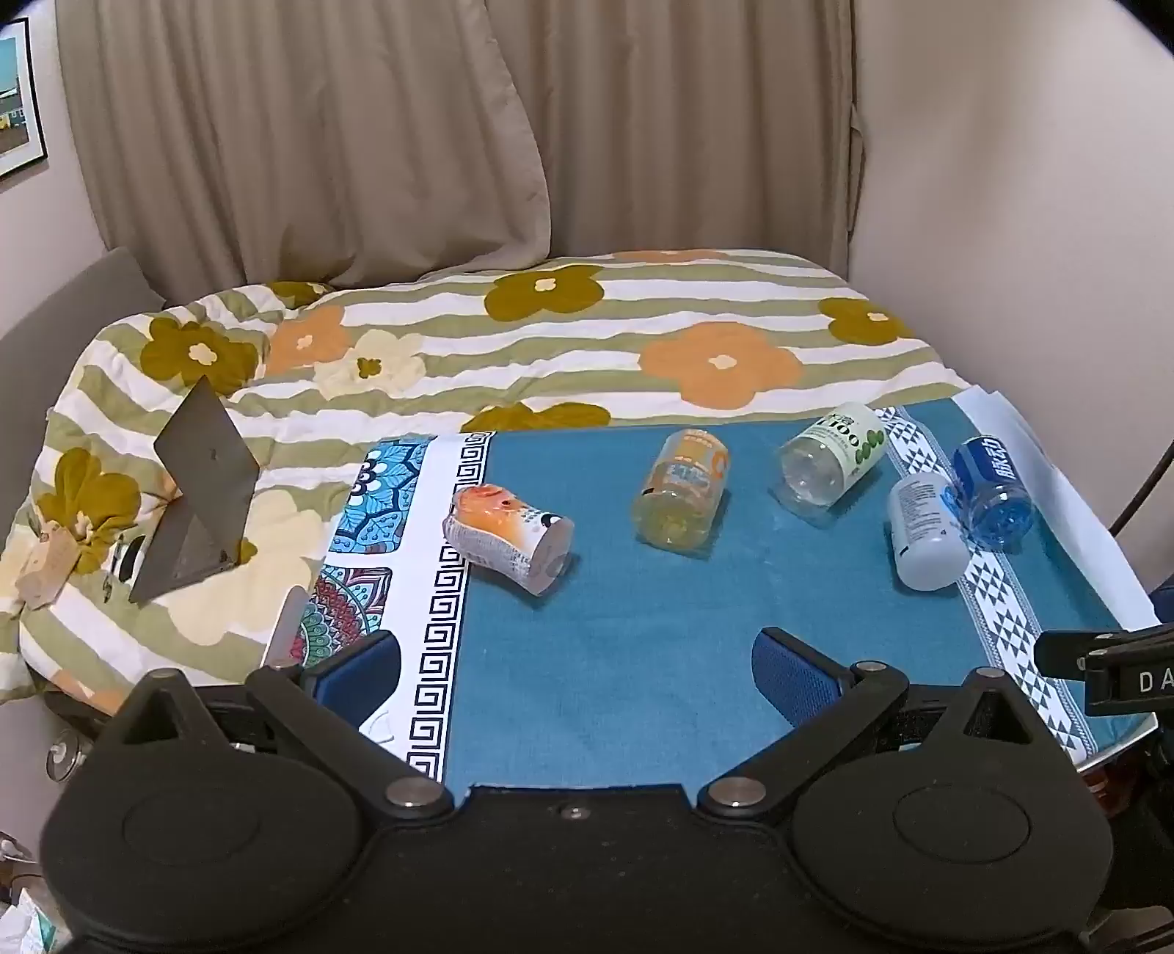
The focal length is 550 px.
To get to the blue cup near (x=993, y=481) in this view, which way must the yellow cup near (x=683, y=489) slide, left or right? right
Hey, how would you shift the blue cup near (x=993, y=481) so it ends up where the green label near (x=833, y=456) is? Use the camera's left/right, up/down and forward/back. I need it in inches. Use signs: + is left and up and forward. (5.8, 0.7, 1.3)
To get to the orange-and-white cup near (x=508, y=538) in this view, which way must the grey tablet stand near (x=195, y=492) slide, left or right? right
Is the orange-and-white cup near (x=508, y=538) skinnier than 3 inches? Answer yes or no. yes
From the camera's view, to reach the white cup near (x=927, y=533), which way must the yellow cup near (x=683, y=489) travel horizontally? right
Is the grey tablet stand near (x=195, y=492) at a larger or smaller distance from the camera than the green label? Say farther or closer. farther
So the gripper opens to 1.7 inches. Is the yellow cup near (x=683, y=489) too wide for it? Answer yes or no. yes
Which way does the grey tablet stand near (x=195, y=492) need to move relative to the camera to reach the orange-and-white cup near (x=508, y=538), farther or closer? closer
